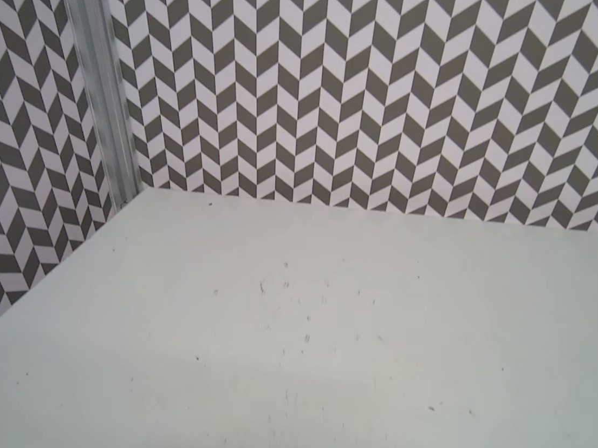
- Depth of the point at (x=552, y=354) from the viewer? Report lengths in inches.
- 11.1 inches
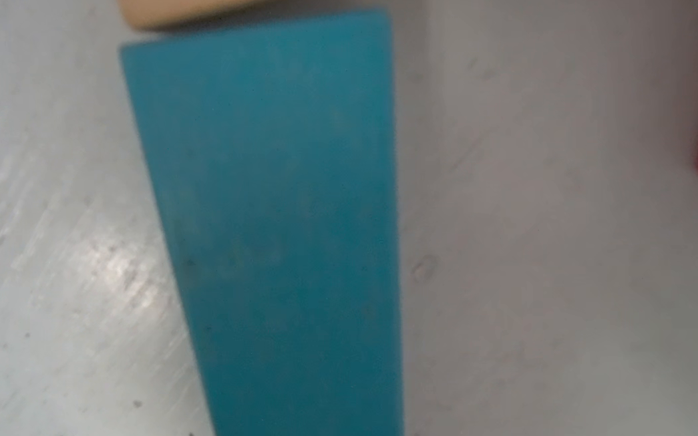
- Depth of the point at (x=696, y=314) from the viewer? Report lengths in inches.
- 3.5 inches
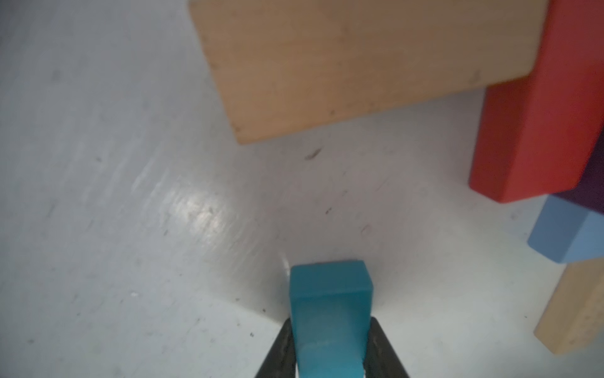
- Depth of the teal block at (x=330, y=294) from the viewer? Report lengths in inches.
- 2.8 inches
